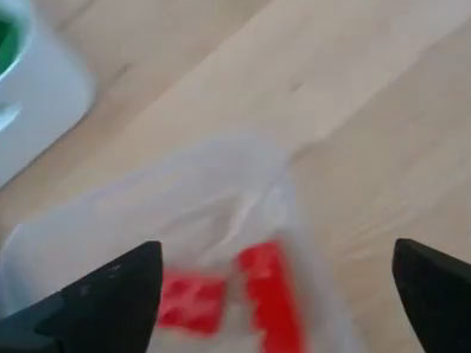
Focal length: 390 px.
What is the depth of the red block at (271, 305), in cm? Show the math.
Physical span ≈ 2.4 cm
Edge pixels: (253, 310), (293, 300)
Apparent span = √((293 - 253)² + (310 - 300)²) = 41 px
Depth = focal length · physical span / apparent span = 390 · 2.4 / 41 = 22.8 cm
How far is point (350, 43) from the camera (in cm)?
25.5
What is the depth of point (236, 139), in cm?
25.5
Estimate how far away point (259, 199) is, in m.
0.250
